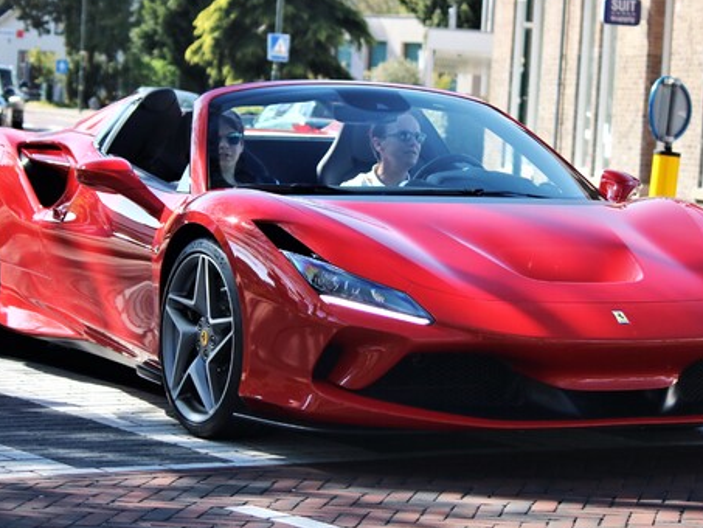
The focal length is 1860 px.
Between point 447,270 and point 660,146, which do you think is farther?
point 660,146

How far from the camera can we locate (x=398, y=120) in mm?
7421

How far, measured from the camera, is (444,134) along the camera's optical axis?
7.46m

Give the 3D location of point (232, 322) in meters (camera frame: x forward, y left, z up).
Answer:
(6.50, 0.42, -0.20)

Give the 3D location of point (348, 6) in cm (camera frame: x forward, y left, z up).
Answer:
(6853, 12, 946)

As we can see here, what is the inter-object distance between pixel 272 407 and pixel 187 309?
2.62ft

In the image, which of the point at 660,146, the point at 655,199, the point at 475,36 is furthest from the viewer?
the point at 475,36

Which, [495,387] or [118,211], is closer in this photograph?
[495,387]

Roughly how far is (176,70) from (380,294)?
7418 centimetres

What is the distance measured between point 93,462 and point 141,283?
1.24 m

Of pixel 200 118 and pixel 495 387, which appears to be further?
pixel 200 118

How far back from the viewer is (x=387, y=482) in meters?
6.05

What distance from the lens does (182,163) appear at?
25.3ft

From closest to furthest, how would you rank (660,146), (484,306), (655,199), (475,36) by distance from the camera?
1. (484,306)
2. (655,199)
3. (660,146)
4. (475,36)

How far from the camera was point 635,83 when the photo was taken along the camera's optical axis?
3546 cm

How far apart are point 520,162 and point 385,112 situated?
0.59 m

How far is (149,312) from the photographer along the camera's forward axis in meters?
7.28

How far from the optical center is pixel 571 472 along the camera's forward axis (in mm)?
6337

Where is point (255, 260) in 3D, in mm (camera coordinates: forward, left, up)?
(6359, 328, 13)

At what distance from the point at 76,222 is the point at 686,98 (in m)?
10.0

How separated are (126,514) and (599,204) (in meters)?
2.56

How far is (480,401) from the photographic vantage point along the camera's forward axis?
6062mm

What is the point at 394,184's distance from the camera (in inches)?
284
